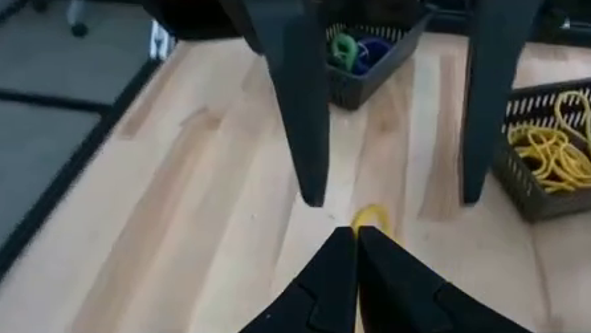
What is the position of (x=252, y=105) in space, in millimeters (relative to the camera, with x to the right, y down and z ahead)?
(-42, -60, 433)

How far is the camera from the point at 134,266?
1.035ft

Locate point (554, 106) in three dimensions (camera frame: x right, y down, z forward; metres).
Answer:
(0.222, -0.051, 0.355)

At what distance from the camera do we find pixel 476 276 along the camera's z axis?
295 mm

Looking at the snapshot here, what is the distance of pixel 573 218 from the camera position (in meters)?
0.323

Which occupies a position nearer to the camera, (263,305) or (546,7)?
(546,7)

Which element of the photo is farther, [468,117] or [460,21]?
[460,21]

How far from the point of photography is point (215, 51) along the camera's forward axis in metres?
0.503

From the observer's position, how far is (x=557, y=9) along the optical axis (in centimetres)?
12.9

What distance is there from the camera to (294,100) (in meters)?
0.120

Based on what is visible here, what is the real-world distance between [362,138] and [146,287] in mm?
218

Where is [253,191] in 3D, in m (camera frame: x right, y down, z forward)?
(-0.034, 0.021, 0.358)

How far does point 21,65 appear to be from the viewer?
1.945 metres

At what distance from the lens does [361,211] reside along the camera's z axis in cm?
33.8

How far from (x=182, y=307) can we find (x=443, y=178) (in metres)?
0.227

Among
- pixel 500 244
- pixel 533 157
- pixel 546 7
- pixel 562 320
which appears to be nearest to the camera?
pixel 546 7

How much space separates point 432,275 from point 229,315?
9.21 inches

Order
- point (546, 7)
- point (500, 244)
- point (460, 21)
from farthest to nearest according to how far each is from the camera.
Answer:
point (460, 21) → point (500, 244) → point (546, 7)

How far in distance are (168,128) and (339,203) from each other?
182 millimetres

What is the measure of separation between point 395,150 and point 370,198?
6.1cm

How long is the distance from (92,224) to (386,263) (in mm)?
315

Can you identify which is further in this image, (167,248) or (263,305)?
(167,248)

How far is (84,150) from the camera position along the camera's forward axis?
398 mm
